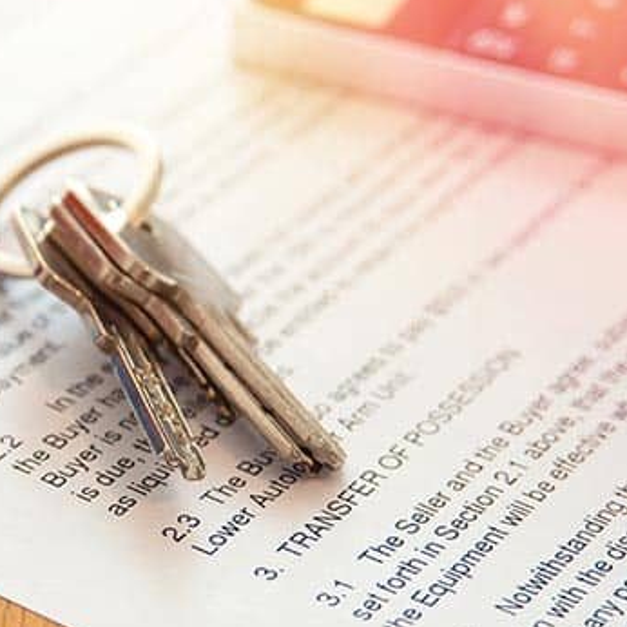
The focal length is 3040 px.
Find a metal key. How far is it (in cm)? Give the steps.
Location: (191, 319)
Endpoints: (67, 189), (336, 464)
Apparent size = sqrt((336 - 67)**2 + (464 - 189)**2) = 385 px
Physical size ~ 5.0 cm
Depth = focal length * physical size / apparent size = 3040 * 5.0 / 385 = 39.5 cm
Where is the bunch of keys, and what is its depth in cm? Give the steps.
Location: (147, 305)
Endpoints: (17, 167), (310, 468)
Apparent size = sqrt((310 - 17)**2 + (468 - 167)**2) = 420 px
Physical size ~ 5.5 cm
Depth = focal length * physical size / apparent size = 3040 * 5.5 / 420 = 39.8 cm
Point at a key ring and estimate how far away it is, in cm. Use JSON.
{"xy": [42, 158], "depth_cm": 42.9}
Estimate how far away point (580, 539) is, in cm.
37.8
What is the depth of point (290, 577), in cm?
37.0
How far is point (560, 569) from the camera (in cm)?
37.3
